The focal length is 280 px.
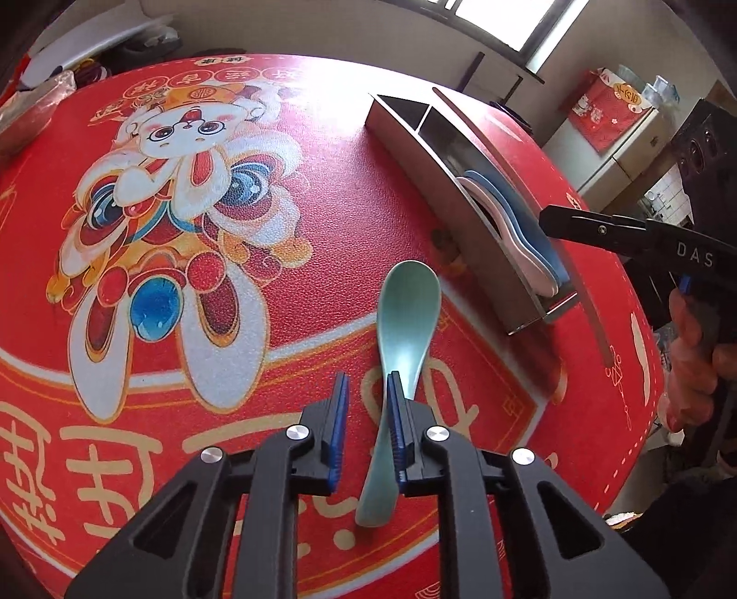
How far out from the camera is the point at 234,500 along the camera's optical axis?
0.197ft

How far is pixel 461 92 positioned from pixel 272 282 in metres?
1.603

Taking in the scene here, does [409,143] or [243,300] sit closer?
[243,300]

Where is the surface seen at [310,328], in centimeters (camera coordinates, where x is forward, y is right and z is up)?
(15.1, -3.0, -1.2)

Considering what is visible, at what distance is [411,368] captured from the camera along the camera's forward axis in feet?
0.468

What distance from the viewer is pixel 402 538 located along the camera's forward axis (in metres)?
0.111

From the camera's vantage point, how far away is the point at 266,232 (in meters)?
0.169

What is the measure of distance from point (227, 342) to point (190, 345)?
0.021 metres

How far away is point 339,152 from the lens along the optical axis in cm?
23.3

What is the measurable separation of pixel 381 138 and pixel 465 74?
1389mm

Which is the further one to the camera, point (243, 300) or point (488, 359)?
point (488, 359)

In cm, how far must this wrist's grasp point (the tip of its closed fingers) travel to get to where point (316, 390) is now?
2.7

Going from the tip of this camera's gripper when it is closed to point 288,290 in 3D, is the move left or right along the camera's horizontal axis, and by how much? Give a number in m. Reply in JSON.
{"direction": "left", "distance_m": 0.044}

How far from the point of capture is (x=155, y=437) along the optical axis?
0.319ft

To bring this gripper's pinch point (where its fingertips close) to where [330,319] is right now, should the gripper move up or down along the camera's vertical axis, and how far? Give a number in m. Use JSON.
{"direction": "up", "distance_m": 0.028}

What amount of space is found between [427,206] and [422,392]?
15.9 cm

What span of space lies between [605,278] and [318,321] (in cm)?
44.7

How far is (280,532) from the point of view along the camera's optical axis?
4.3 centimetres

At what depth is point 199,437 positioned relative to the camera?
0.350 feet

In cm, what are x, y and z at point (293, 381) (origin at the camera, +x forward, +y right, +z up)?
(13.5, -3.6, -3.7)

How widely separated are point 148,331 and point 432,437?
0.144 metres

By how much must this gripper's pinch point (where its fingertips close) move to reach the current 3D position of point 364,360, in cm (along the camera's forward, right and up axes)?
(2.2, -0.1, 0.6)

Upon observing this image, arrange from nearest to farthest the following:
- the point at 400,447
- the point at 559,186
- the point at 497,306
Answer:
the point at 400,447 → the point at 497,306 → the point at 559,186

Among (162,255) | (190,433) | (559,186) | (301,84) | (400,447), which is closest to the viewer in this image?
(400,447)

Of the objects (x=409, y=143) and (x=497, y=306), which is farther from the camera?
(x=409, y=143)

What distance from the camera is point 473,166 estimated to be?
0.868ft

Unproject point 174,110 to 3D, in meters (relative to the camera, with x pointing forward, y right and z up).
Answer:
(0.202, -0.212, 0.217)
